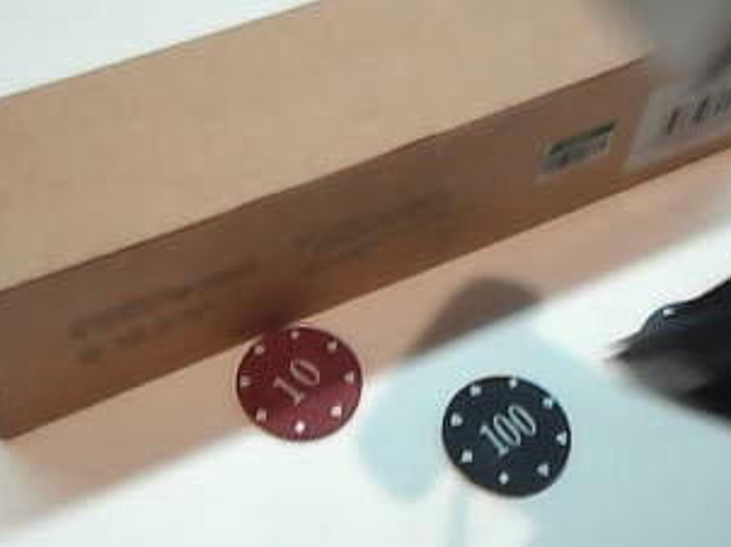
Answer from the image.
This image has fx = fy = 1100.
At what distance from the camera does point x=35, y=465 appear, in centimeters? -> 31.6 cm
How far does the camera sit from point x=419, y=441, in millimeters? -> 327 mm
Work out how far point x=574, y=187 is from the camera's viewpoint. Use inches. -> 14.4 in
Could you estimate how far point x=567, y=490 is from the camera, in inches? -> 12.6 in
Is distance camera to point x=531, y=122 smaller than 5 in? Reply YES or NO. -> NO
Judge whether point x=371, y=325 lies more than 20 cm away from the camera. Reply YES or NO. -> YES
